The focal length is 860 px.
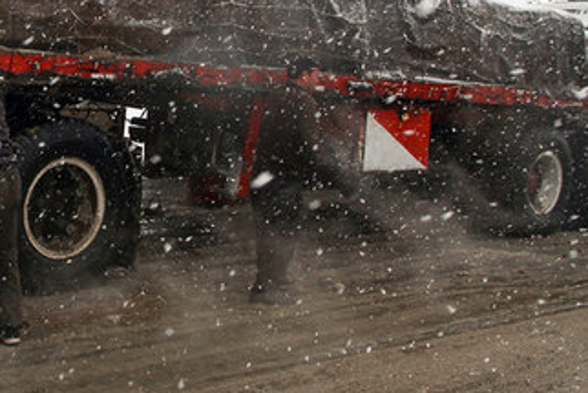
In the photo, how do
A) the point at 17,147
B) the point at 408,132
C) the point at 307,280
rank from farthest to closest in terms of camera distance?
the point at 408,132, the point at 307,280, the point at 17,147

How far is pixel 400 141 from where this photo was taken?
9.48 metres

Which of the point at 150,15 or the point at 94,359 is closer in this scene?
the point at 94,359

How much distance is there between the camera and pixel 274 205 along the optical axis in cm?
675

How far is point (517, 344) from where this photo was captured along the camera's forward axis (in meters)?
6.00

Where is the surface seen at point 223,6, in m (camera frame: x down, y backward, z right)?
(-1.60, -7.30, -0.59)

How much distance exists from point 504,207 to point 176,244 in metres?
4.31

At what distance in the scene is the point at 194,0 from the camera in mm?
7209

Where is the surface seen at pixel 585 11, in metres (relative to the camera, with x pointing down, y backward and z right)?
(-3.43, -16.94, 5.38)

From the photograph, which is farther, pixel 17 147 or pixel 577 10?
pixel 577 10

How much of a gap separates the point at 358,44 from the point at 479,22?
2327mm

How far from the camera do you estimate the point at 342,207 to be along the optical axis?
11.5 metres

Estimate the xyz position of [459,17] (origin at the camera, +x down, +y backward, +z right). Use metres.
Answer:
(-2.02, -10.10, 1.84)

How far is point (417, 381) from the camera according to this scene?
201 inches

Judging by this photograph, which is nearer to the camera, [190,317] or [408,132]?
[190,317]

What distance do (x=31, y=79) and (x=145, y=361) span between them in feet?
7.28

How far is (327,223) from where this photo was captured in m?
10.6

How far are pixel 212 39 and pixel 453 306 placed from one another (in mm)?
2941

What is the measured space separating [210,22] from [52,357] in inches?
135

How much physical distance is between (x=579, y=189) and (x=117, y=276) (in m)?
6.97

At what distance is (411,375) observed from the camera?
5191 mm

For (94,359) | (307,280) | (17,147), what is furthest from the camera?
(307,280)

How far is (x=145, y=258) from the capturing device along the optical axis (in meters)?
7.82
